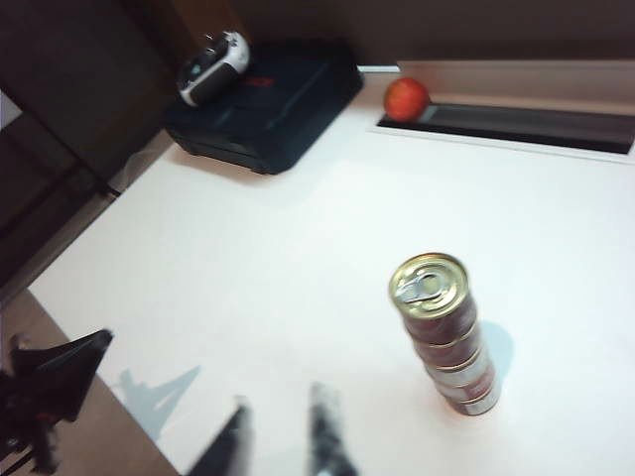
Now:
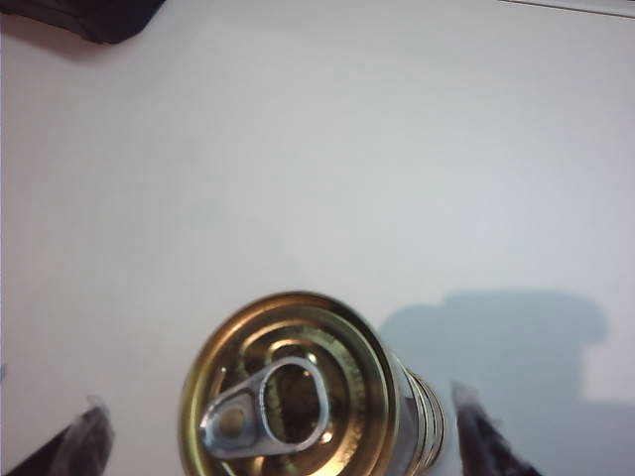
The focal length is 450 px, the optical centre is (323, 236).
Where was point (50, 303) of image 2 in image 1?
[233, 328]
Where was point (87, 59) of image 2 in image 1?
[255, 184]
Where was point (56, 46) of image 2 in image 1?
[232, 175]
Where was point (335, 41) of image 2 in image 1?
[423, 174]
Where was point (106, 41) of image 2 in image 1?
[269, 172]
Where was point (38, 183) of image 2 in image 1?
[222, 257]
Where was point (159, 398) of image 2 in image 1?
[311, 380]
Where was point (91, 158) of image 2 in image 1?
[260, 242]
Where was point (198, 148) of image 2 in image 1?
[333, 235]
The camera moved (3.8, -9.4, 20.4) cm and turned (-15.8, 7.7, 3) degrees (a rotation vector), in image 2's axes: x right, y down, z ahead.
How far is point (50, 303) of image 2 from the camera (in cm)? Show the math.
Same point in image 1: (233, 328)
Lens distortion: small
With the camera's turn undone = (233, 328) rotated by (15.8, -7.7, -3) degrees = (172, 210)
Shift in x = 172 - 50 = 122 px
Pixels from centre = 172 - 323 = -151 px
Depth = (focal length × move right - pixels from centre × move ahead) / shift = (450 × 3.8 - (-151) × 20.4) / 122 = (1710 - (-3080.4)) / 122 = 4790.4 / 122 = 39.3 cm
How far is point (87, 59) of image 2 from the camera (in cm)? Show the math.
Same point in image 1: (255, 184)
Lens distortion: small
With the camera's turn undone = (255, 184) rotated by (15.8, -7.7, -3) degrees = (177, 52)
Shift in x = 177 - 87 = 90 px
Pixels from centre = 177 - 323 = -146 px
Depth = (focal length × move right - pixels from centre × move ahead) / shift = (450 × 3.8 - (-146) × 20.4) / 90 = (1710 - (-2978.4)) / 90 = 4688.4 / 90 = 52.1 cm
